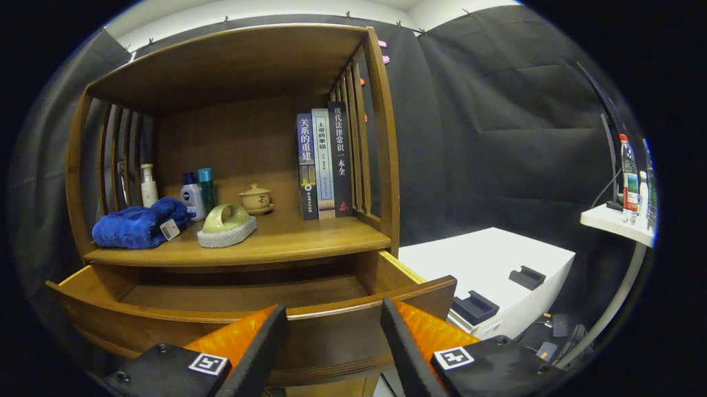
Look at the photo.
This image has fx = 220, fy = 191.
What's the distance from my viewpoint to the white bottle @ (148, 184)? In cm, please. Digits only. 39.8
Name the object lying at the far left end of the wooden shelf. A folded blue towel
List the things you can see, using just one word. Household-items
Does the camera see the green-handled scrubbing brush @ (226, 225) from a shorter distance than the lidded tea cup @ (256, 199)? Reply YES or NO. YES.
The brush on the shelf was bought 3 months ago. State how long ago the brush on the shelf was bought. 3 months ago
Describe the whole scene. A wooden cabinet with an open shelf stands against black fabric, holding a blue towel, some bottles, a scrub brush, a lidded cup and three upright books. Below the shelf a drawer is pulled open and looks empty, with two orange and black gripper fingers in front of it. To the right are a white surface with black holders on it and a small white stand with bottles.
